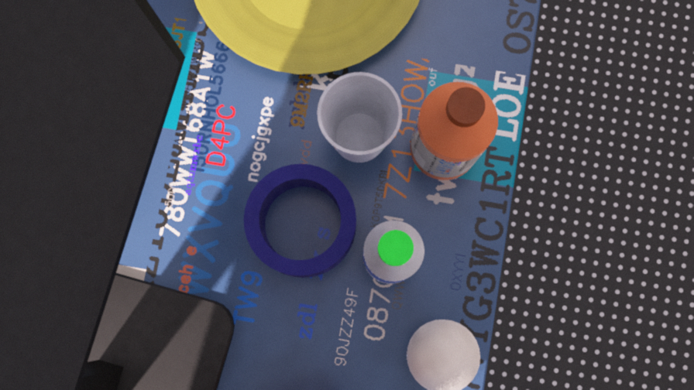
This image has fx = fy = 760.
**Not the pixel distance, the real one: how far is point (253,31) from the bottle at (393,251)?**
around 28.4 centimetres

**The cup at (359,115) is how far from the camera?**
around 76.1 centimetres

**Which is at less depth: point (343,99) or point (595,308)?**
point (343,99)

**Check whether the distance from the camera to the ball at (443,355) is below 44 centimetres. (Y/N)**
N

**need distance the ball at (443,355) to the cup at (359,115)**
around 25.1 centimetres

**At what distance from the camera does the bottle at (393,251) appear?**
around 63.6 centimetres

